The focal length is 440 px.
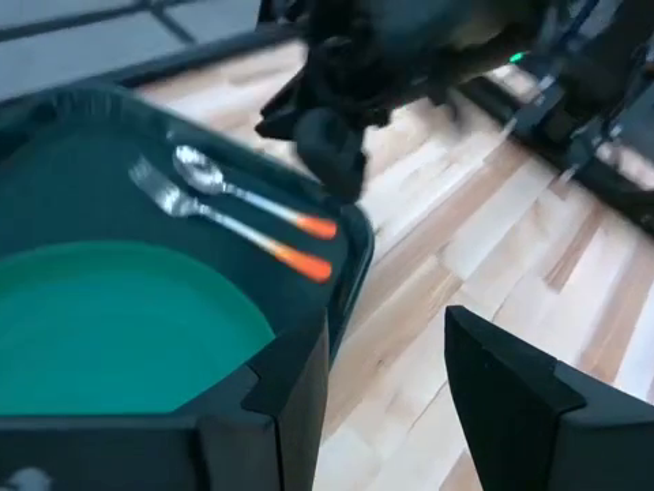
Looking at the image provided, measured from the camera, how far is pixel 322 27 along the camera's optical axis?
0.838 ft

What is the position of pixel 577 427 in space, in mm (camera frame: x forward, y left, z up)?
(54, -32, -23)

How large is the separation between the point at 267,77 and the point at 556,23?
40.9cm

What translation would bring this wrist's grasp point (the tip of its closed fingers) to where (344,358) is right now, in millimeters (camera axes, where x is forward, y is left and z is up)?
(267, 0, -76)

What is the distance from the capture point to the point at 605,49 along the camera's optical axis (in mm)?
509

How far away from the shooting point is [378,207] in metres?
0.491

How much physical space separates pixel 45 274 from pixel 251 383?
31.3cm

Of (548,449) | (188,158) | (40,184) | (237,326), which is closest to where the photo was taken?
(548,449)

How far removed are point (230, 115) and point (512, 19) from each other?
378 mm

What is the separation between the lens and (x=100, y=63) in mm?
1735

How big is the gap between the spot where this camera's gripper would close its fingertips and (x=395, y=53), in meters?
0.195

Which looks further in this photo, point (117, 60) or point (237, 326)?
point (117, 60)

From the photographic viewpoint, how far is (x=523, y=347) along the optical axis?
0.080 meters

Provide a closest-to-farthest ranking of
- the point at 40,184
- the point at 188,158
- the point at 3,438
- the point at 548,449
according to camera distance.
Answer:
the point at 3,438, the point at 548,449, the point at 40,184, the point at 188,158

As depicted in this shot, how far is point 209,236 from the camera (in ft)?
1.338

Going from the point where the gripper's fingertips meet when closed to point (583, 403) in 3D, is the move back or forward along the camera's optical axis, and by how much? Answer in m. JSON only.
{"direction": "back", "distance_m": 0.050}

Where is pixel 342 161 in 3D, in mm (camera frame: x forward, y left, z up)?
(254, -9, 48)

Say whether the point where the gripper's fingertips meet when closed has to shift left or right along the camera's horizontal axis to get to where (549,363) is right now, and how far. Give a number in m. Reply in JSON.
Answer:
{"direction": "right", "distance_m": 0.023}

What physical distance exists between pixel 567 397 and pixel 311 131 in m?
0.217

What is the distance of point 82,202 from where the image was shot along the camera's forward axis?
39.4 centimetres

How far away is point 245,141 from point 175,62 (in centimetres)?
13.6

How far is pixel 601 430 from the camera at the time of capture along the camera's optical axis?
49 millimetres

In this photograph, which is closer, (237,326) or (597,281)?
(237,326)

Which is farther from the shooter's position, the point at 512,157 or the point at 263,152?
the point at 512,157

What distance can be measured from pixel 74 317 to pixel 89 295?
1.8cm

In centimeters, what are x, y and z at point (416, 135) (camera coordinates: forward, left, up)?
(58.8, -12.0, 14.7)

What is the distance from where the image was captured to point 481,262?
0.484 meters
